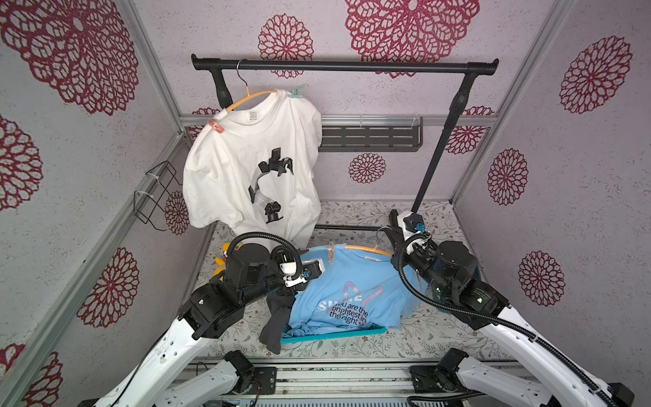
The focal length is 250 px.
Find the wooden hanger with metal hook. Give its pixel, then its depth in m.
(249, 96), 0.612 m
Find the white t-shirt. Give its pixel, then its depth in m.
(220, 169), 0.656 m
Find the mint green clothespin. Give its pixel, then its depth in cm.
(294, 94), 68.4 cm
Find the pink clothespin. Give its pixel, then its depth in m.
(219, 128), 0.581 m
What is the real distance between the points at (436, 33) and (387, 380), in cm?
105.8
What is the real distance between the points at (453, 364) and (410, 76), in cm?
88.3
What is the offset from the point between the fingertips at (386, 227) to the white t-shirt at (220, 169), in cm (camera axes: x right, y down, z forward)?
-43.1, -15.0, 0.5
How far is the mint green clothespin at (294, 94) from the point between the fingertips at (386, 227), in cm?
43.5
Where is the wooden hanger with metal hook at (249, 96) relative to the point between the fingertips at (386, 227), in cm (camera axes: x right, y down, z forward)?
-34.3, -31.8, -3.9
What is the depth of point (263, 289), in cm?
50.4
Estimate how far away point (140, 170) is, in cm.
77.3
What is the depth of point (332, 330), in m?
0.769
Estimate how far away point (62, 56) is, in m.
0.537
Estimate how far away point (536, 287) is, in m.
0.808
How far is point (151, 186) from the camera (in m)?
0.770
